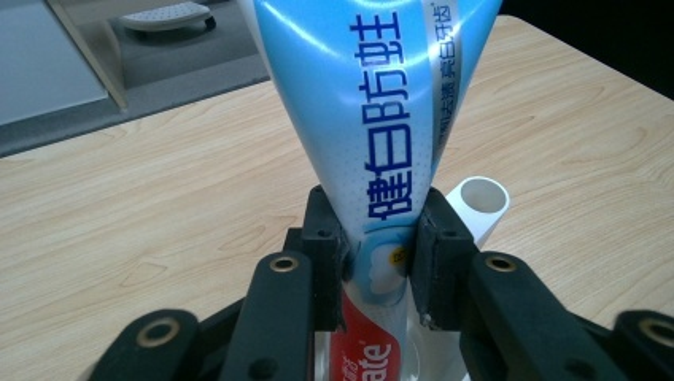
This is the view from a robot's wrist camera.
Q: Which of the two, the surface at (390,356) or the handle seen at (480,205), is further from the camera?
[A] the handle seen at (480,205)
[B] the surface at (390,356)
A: A
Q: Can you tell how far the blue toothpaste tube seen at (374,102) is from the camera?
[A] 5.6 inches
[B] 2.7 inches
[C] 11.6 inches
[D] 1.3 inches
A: B
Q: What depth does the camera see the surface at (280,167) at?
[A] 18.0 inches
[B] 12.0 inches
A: B
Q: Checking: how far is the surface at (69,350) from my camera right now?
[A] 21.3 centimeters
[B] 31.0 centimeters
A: A
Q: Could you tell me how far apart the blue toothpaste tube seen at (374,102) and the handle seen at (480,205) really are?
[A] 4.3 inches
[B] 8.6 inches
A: A
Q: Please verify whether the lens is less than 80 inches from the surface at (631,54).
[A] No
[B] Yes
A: B
